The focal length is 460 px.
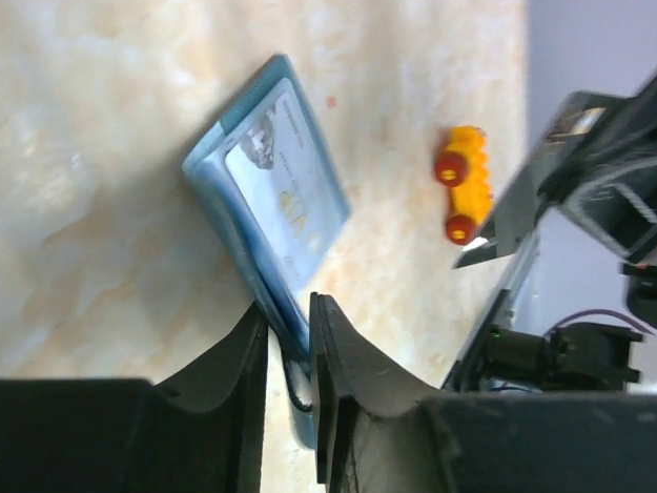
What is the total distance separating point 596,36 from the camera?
24.72 inches

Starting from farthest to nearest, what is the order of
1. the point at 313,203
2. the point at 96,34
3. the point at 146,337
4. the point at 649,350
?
the point at 649,350 → the point at 313,203 → the point at 146,337 → the point at 96,34

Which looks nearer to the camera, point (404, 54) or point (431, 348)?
point (404, 54)

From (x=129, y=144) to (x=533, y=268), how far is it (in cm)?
77.1

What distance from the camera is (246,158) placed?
19.8 cm

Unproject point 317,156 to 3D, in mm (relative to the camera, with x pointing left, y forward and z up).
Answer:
(6, 245, 49)

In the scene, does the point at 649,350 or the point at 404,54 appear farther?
the point at 649,350

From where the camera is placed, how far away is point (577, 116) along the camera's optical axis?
18.7cm

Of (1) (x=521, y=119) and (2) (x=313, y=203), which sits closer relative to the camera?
(2) (x=313, y=203)

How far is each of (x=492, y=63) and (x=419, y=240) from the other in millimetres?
247

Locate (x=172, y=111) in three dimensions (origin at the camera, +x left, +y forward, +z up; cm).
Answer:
(6.0, 17.0, 5.1)

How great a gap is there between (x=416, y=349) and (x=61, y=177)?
1.089 feet

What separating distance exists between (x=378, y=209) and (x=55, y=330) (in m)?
0.222

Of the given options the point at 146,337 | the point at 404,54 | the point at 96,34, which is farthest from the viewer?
the point at 404,54

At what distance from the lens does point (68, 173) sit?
5.48 inches

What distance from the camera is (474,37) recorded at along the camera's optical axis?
446mm

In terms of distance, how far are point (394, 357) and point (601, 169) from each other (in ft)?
0.682

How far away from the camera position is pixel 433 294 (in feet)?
1.392

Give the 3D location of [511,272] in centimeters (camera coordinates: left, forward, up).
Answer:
(-26.3, 67.6, -3.8)

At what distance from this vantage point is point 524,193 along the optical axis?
0.223 m

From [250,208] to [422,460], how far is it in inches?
6.69

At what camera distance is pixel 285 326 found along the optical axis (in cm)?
13.3

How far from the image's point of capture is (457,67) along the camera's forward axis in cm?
41.5
